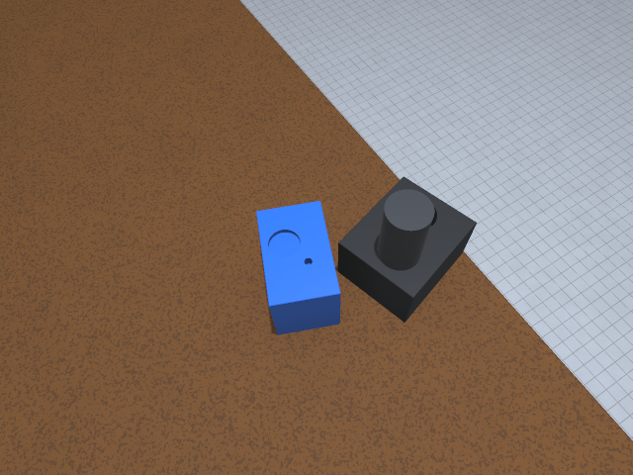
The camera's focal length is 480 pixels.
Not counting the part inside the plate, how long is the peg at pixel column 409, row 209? 0.064 m.
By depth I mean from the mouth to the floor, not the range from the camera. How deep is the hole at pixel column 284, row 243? 0.005 m.
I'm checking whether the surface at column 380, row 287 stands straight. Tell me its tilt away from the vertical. 0 degrees.
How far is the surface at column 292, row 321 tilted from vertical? 0 degrees.
